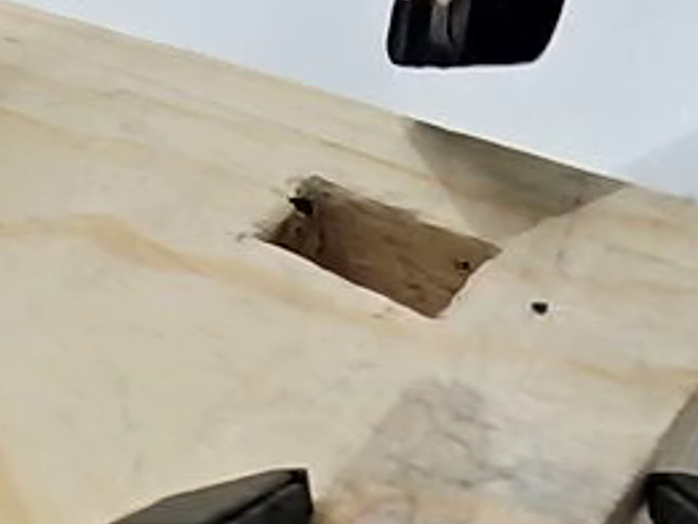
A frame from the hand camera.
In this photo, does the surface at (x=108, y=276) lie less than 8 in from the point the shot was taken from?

Yes

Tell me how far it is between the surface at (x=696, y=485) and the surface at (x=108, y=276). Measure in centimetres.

9.9 cm

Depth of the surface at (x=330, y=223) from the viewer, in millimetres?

145 mm

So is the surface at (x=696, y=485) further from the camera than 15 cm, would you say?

No

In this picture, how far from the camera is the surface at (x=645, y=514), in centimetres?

9.6 cm

